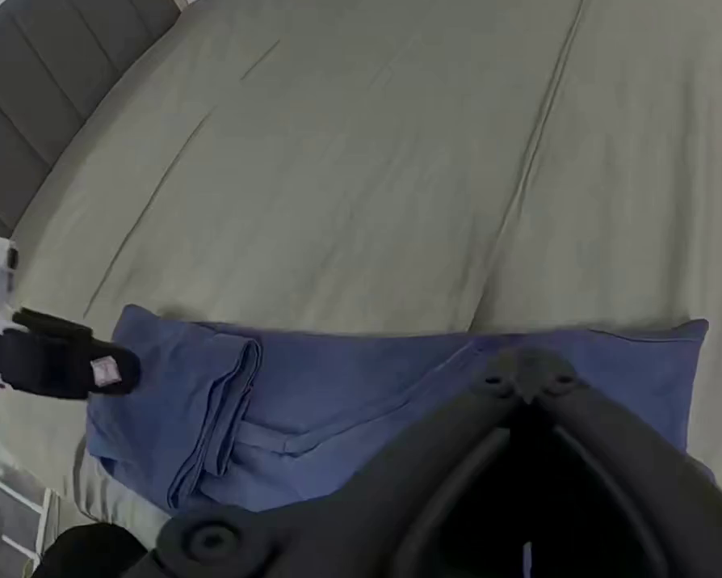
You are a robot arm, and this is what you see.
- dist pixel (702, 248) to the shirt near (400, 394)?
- It's about 22.1 cm.
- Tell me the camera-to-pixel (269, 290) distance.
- Approximately 40.2 cm.
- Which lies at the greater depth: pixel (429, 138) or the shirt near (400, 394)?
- I think pixel (429, 138).
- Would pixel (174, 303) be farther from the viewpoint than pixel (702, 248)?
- yes
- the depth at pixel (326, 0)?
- The camera is 70.3 cm from pixel (326, 0).
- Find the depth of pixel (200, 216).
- Pixel (200, 216) sits about 50.8 cm away.
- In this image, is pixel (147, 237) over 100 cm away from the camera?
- no
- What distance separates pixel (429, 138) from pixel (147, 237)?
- I get 36.2 cm.
